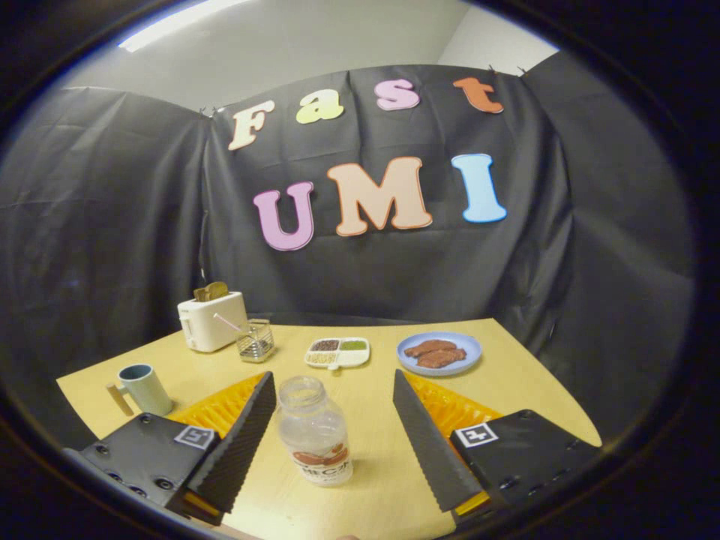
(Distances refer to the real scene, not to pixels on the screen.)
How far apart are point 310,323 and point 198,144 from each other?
1.45m

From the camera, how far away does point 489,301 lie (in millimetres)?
751

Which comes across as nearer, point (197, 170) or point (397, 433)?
point (397, 433)

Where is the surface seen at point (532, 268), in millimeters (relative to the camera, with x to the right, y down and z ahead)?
(592, -12, 695)

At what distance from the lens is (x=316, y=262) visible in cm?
97.5

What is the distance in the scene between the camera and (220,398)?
0.09m

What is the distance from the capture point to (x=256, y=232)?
1071 mm

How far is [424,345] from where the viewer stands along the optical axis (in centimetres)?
53.9

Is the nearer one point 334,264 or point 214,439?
point 214,439

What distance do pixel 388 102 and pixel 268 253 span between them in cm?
95.8

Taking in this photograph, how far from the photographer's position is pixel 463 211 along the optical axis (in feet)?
2.58

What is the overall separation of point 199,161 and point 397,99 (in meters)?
1.20

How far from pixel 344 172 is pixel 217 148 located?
0.89 meters

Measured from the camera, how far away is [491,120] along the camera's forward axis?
70.1 centimetres

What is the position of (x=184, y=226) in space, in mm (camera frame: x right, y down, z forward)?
(-977, -299, 1113)

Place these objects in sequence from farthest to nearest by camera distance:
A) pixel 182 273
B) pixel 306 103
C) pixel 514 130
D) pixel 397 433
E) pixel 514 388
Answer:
1. pixel 182 273
2. pixel 306 103
3. pixel 514 130
4. pixel 514 388
5. pixel 397 433

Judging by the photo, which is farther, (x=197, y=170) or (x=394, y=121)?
(x=197, y=170)

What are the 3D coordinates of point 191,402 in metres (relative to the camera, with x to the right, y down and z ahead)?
(-0.339, 0.309, 0.342)

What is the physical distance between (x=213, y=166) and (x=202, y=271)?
0.72m

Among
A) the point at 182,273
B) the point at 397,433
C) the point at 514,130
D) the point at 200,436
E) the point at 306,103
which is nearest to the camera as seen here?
the point at 200,436

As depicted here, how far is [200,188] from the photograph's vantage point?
1.17 meters

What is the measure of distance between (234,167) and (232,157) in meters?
0.09

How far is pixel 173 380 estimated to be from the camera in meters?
0.42
